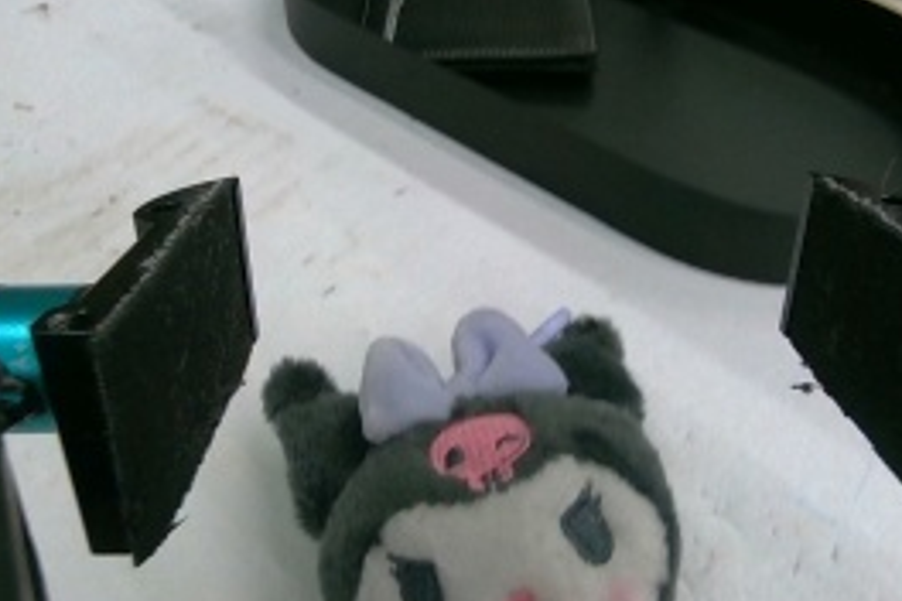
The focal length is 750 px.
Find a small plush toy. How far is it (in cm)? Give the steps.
Location: (480, 483)
Opposite edges: (323, 561), (661, 473)
Size in pixels = √((661 − 323)² + (561 − 473)²) = 349 px
Actual size ≈ 6.3 cm
Depth = focal length × actual size ÷ size in pixels = 750 × 6.3 ÷ 349 = 13.5 cm
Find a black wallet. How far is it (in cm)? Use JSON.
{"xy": [480, 1], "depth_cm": 31.4}
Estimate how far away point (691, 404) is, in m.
0.201
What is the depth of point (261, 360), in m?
0.207
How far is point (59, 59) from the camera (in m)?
0.306
